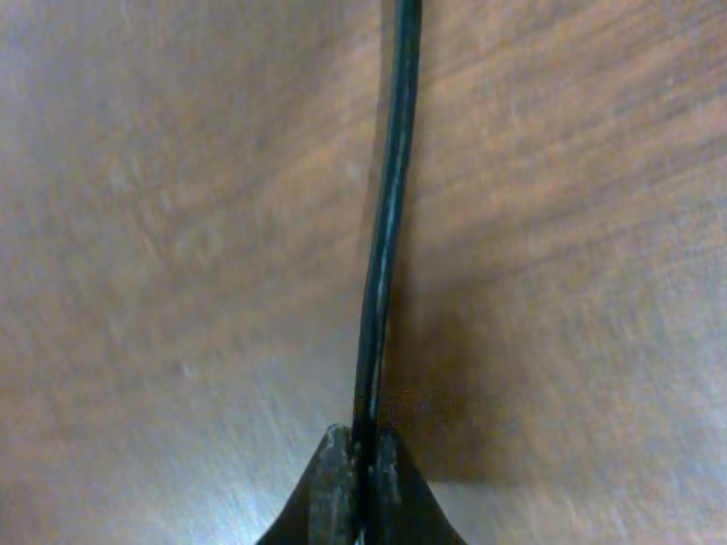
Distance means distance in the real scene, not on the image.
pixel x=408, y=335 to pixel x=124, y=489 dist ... 9 cm
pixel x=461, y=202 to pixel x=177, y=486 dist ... 10 cm
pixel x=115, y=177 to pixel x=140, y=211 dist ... 1 cm
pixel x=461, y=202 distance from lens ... 9 cm
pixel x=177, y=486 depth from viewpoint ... 12 cm
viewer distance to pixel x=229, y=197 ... 11 cm
